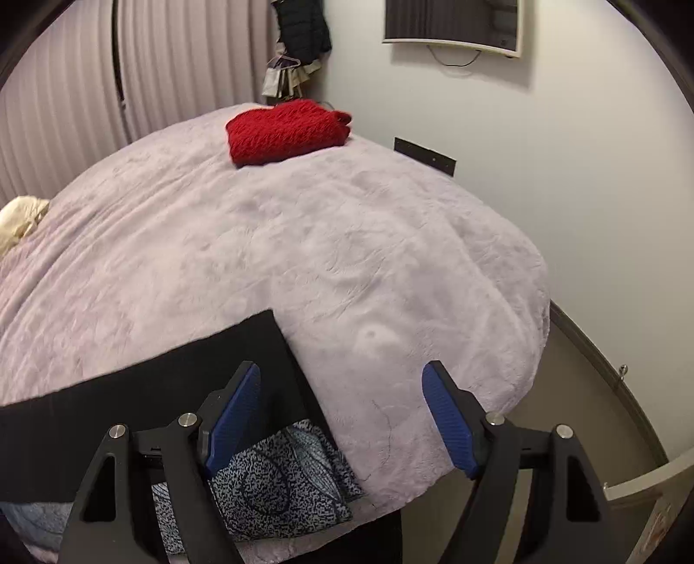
I'd like to know the distance between the point at (358, 396) and the point at (347, 490). (in inches)
About 2.4 in

Depth-wise, the point at (347, 490) or the point at (419, 111): which comes first?
The point at (347, 490)

camera to the point at (358, 396) distance pls
(in inches)
About 6.3 in

what depth is the point at (329, 260) at
(in inches)
About 9.1 in

Give the depth of the point at (306, 421) relative to the camera. (in inches)
About 5.5 in

From this vantage point, how far off is the point at (225, 456) in inches?
About 2.7 in

At what distance from the camera does the point at (410, 244) appear in inches?
About 9.7 in

